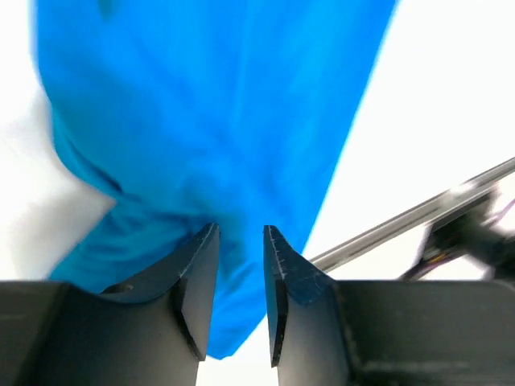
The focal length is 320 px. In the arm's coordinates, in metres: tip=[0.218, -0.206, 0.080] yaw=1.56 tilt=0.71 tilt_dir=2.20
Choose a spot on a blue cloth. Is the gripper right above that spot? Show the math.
Blue cloth: pixel (204, 112)
Where the gripper would land: (194, 192)
Gap right in the image ≈ 0.011 m
Gap up in the image ≈ 0.045 m
Image right, in the arm's axes = (cos(yaw), sin(yaw)) = (cos(1.56), sin(1.56)) = (0.011, 1.000)
Image up, in the arm's axes = (-sin(yaw), cos(yaw)) = (-1.000, 0.011)
Move = gap right * image right + gap up * image up = 0.011 * (0.011, 1.000) + 0.045 * (-1.000, 0.011) = (-0.045, 0.011) m
Goal = tip + move = (0.218, -0.206) + (-0.045, 0.011) = (0.173, -0.195) m
Length of the move = sqrt((-0.045)^2 + 0.011^2) = 0.046 m
Lined up (within 0.02 m)? 0.046 >= 0.02, so no
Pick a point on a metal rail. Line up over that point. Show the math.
Metal rail: pixel (437, 207)
Where the gripper would land: (194, 192)
Gap right in the image ≈ 0.353 m
Gap up in the image ≈ -0.130 m
Image right, in the arm's axes = (cos(yaw), sin(yaw)) = (cos(1.56), sin(1.56)) = (0.011, 1.000)
Image up, in the arm's axes = (-sin(yaw), cos(yaw)) = (-1.000, 0.011)
Move = gap right * image right + gap up * image up = 0.353 * (0.011, 1.000) + (-0.130) * (-1.000, 0.011) = (0.134, 0.352) m
Goal = tip + move = (0.218, -0.206) + (0.134, 0.352) = (0.352, 0.146) m
Length of the move = sqrt(0.134^2 + 0.352^2) = 0.377 m
Lined up already (within 0.02 m)? 0.377 >= 0.02, so no
